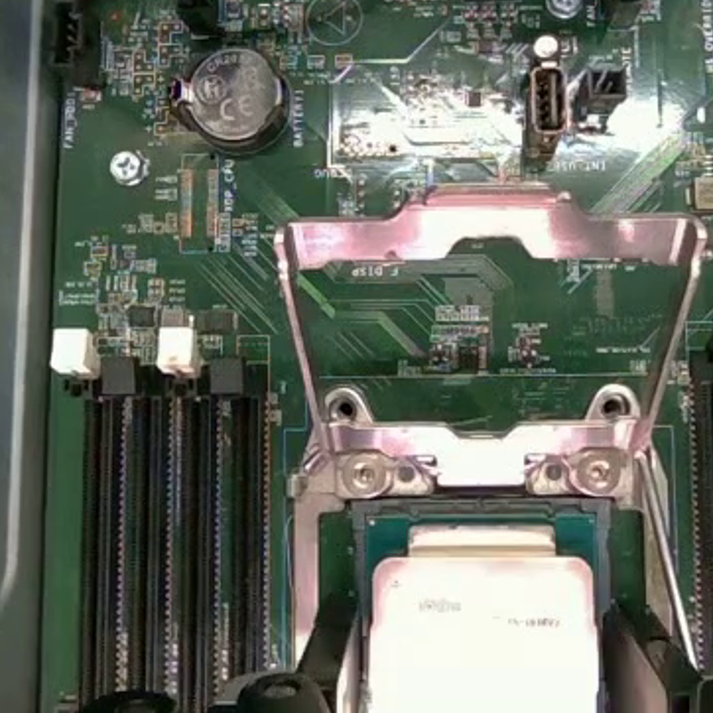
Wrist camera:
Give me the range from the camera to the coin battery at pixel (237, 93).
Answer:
Roughly 0.163 m from the viewpoint.
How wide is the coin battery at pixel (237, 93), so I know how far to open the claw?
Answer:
Just about 0.021 m.
